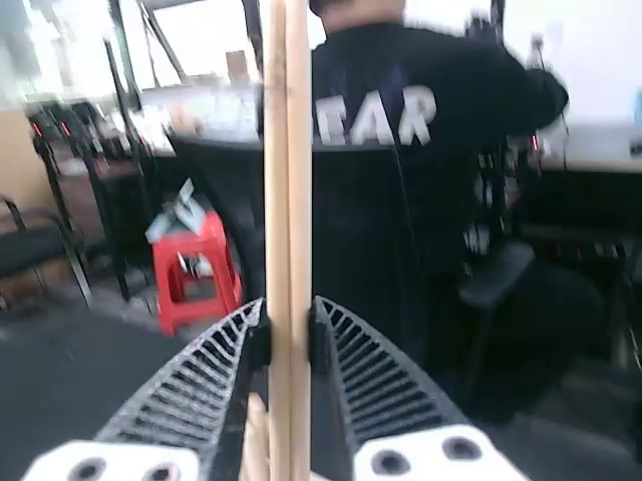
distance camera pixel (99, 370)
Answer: 46.9 centimeters.
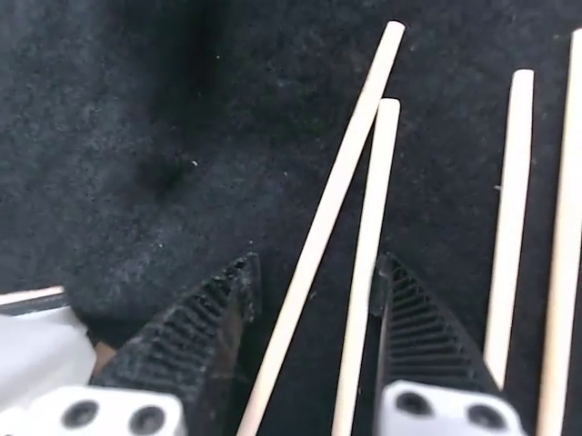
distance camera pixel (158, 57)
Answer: 13.3 centimeters.
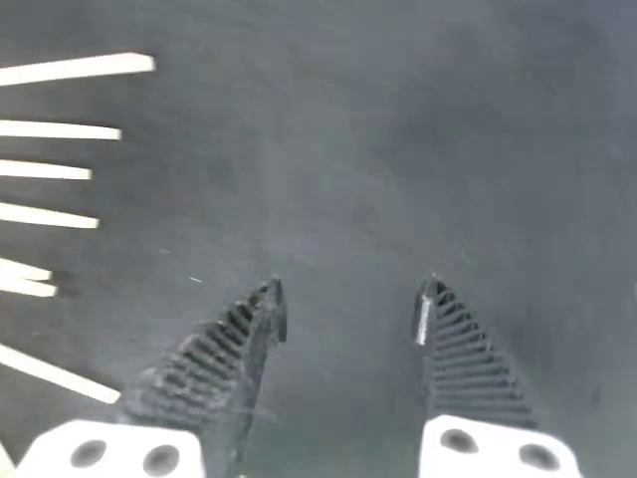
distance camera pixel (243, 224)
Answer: 20.1 centimeters.
